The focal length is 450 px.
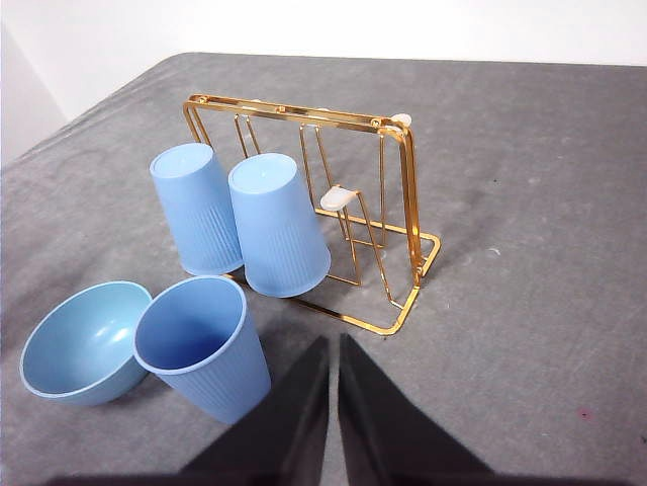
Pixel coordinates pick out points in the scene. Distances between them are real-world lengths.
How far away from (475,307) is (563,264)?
0.092m

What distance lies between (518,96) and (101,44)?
0.964m

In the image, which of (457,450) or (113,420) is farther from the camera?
(113,420)

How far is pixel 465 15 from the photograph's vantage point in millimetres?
679

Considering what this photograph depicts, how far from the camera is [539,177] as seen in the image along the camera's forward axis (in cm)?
50.1

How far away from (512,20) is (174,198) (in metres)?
0.546

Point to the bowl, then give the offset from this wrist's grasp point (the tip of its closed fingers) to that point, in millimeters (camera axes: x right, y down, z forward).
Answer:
[82,341], offset (-240, 66, 316)

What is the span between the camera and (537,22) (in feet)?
2.097

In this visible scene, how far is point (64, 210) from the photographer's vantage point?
0.660m

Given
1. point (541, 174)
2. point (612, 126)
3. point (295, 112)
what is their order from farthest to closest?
1. point (612, 126)
2. point (541, 174)
3. point (295, 112)

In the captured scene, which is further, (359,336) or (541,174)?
(541,174)

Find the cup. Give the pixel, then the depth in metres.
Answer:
(204,347), 0.380 metres

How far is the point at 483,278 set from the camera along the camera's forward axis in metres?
0.424

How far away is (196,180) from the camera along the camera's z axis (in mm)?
386

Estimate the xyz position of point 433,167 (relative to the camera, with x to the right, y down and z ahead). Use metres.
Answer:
(0.123, -0.090, 0.553)

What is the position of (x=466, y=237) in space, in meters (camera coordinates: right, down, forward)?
(0.137, -0.004, 0.464)

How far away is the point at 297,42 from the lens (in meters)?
0.850

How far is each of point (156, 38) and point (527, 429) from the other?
1.033 metres

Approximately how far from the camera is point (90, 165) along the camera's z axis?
0.740m
